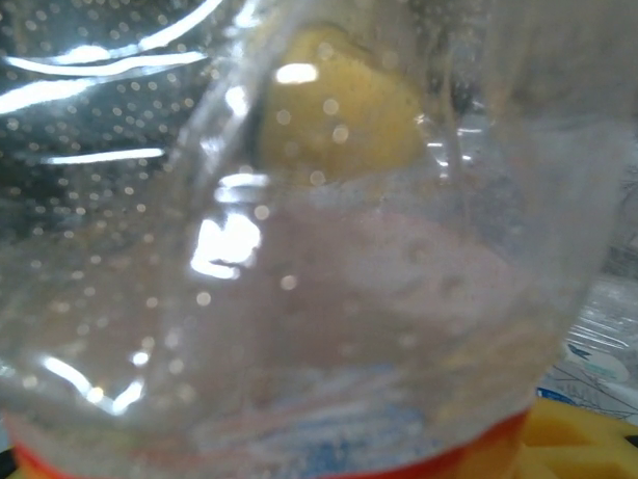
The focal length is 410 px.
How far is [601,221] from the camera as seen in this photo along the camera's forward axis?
0.33 metres

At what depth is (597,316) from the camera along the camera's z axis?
0.26 metres

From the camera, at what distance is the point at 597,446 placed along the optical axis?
59mm

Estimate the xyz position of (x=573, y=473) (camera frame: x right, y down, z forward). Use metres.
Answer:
(0.037, 0.034, 0.058)

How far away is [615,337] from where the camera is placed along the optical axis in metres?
0.25

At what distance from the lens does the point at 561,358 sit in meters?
0.27

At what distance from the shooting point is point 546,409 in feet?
0.23

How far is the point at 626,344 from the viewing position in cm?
24.2

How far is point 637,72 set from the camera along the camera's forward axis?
1.410 ft

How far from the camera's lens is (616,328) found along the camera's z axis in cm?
24.8
